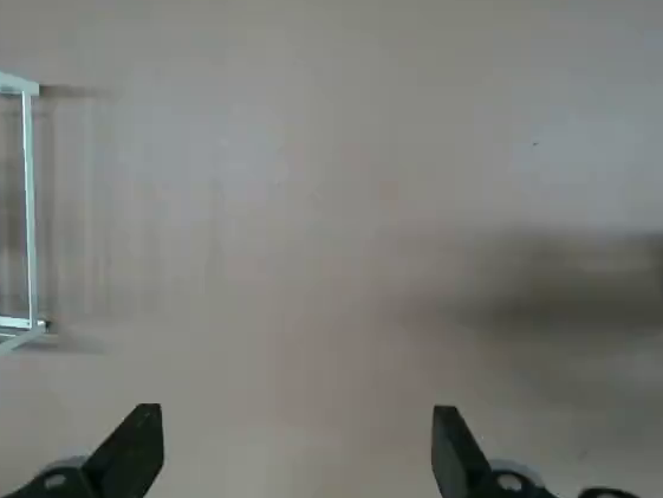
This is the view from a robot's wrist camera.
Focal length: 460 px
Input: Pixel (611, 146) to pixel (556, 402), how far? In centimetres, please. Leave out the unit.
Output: 31.7
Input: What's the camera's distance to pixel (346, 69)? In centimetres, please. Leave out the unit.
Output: 53.7
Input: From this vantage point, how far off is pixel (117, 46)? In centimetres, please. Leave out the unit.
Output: 54.6
